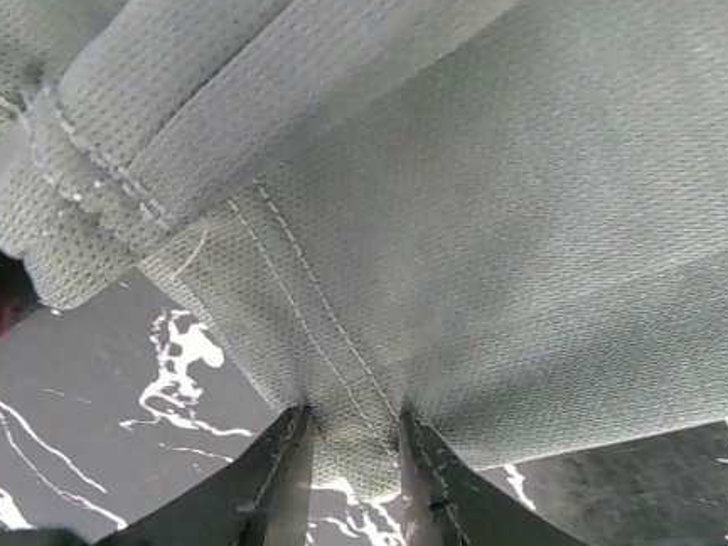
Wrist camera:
1. Are my fingertips within 11 centimetres of the grey cloth @ (575, 203)?
Options: Yes | No
Yes
